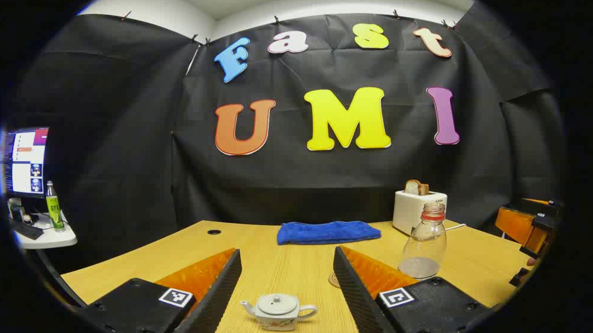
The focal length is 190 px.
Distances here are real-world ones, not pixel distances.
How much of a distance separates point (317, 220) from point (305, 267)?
1.052ft

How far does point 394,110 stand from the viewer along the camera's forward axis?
66.8cm

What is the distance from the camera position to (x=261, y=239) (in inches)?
21.91

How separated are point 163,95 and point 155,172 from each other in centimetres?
44.0

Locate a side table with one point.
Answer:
[46,239]

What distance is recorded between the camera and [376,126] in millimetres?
678

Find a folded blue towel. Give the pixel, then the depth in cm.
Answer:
(328, 232), 57.0 cm

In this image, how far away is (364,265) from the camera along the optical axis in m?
0.107

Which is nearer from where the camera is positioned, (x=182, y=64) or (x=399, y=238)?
(x=399, y=238)

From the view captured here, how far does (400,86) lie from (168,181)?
3.749ft

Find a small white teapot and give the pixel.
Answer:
(278, 311)

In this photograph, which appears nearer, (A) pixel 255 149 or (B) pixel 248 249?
(B) pixel 248 249

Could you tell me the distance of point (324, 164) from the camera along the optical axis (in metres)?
0.702

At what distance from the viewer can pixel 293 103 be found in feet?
2.465

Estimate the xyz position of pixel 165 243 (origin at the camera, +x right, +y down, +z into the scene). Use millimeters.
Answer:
(-392, 260, 422)

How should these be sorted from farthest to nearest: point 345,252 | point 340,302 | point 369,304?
point 340,302
point 345,252
point 369,304

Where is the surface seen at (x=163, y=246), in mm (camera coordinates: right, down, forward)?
(-385, 261, 398)

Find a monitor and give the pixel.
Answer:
[25, 160]

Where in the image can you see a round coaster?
[334, 279]

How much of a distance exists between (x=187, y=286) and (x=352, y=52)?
99.3 centimetres

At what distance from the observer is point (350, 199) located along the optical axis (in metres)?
0.683

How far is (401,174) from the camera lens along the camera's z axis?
65.8cm

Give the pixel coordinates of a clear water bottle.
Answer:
[424, 243]
